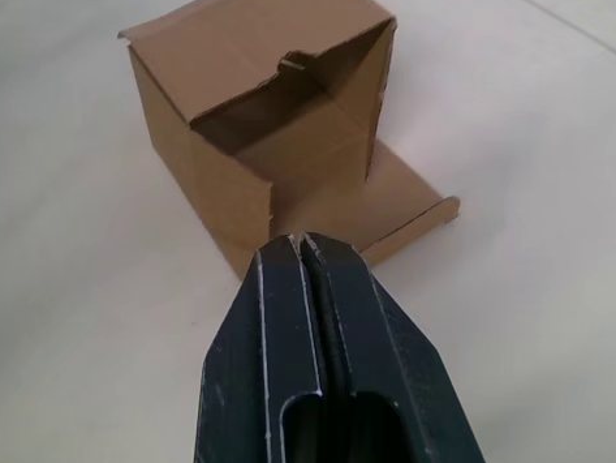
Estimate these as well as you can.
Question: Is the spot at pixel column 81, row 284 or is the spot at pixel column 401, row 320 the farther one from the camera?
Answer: the spot at pixel column 81, row 284

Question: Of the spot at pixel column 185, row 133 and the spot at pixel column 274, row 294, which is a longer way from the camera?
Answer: the spot at pixel column 185, row 133

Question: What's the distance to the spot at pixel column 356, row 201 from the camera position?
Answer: 25.1 centimeters

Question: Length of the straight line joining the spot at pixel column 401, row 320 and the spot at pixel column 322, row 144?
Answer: 20.6 centimeters

